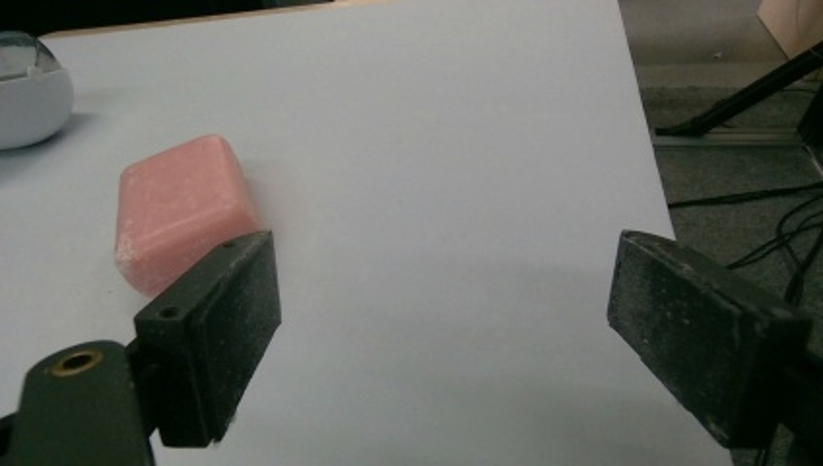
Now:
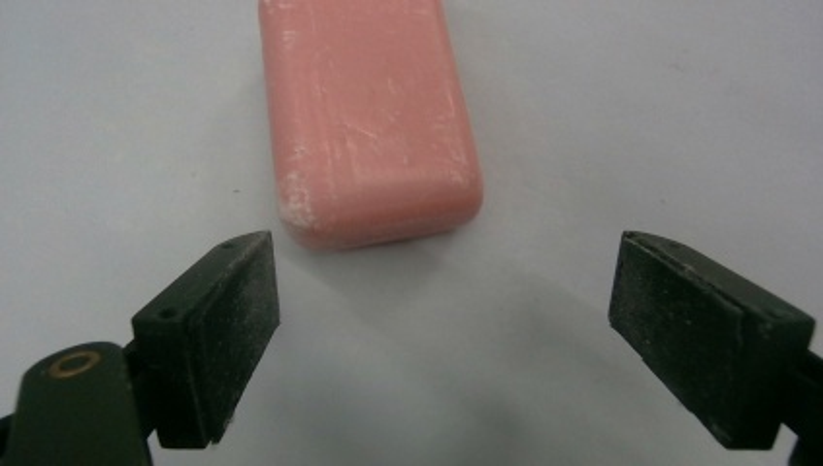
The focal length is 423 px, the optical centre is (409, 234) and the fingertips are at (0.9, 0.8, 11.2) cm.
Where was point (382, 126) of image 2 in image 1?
[181, 198]
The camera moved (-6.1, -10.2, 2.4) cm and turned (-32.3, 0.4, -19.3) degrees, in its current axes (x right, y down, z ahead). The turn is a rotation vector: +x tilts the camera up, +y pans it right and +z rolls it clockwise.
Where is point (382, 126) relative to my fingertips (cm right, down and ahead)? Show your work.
Match in image 1: (181, 198)
Lens distortion: small
With the camera's turn undone = (181, 198) rotated by (32.3, -0.4, 19.3) degrees = (185, -195)
Disparity in y = -195 - 126 = -321 px
Pixels from centre = -195 - 234 = -429 px
Depth = (focal length * move down - pixels from centre * move ahead) / disparity = (423 * (-10.2) - (-429) * 2.4) / (-321) = (-4314.6 - (-1029.6)) / (-321) = -3285 / (-321) = 10.2 cm
Right of the camera = (x - centre x) * depth / focal length = (382 - 409) * 10.2 / 423 = -0.7 cm
Down from the camera = (y - centre y) * depth / focal length = (126 - 234) * 10.2 / 423 = -2.6 cm
Offset = (right, down, depth) - fingertips = (-0.7, -2.6, 10.2) - (0.9, 0.8, 11.2) = (-1.6, -3.4, -1.0) cm
Between the fingers? no
